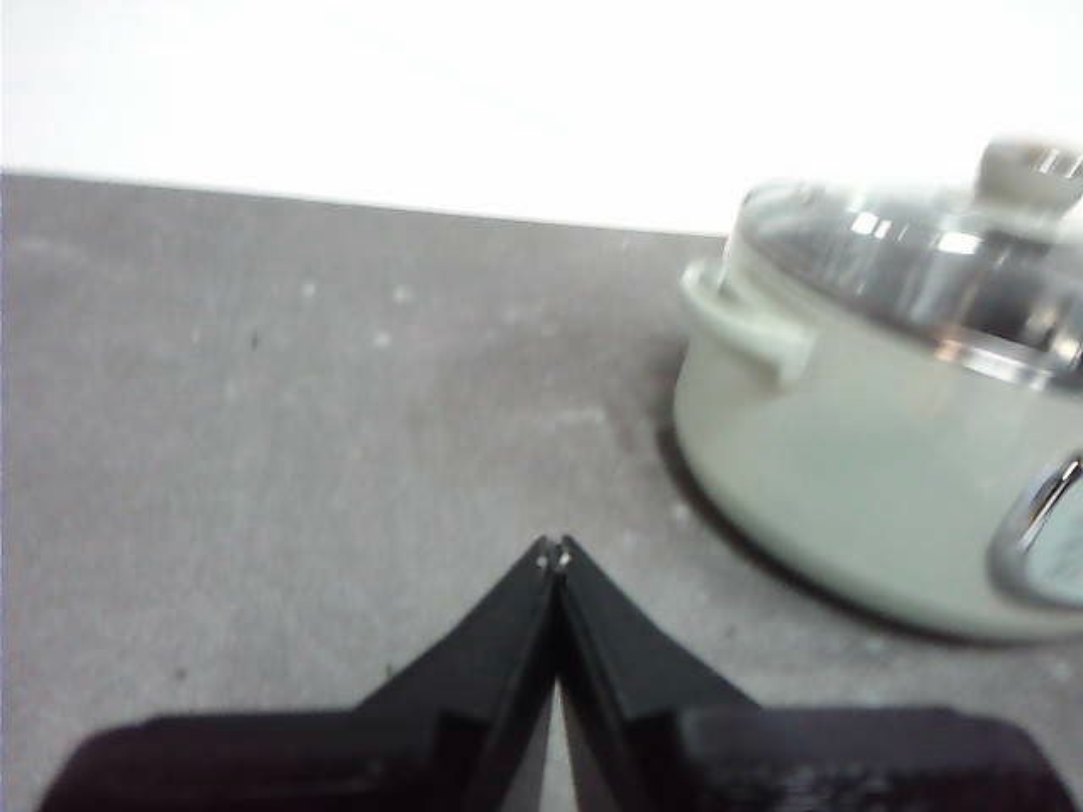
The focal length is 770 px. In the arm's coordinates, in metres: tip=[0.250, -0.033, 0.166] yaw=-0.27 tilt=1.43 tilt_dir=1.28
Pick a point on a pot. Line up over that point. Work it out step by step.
Pot: pixel (877, 405)
Where the gripper would land: below the image
Gap right in the image ≈ 0.133 m
Gap up in the image ≈ 0.160 m
Image right, in the arm's axes = (cos(yaw), sin(yaw)) = (cos(-0.27), sin(-0.27)) = (0.964, -0.267)
Image up, in the arm's axes = (-sin(yaw), cos(yaw)) = (0.267, 0.964)
Move = gap right × image right + gap up × image up = 0.133 × (0.964, -0.267) + 0.160 × (0.267, 0.964) = (0.171, 0.119) m
Goal = tip + move = (0.250, -0.033) + (0.171, 0.119) = (0.421, 0.086) m
Distance to move = √(0.171² + 0.119²) = 0.208 m
Lined up to begin with (within 0.02 m)? 0.208 ≥ 0.02, so no
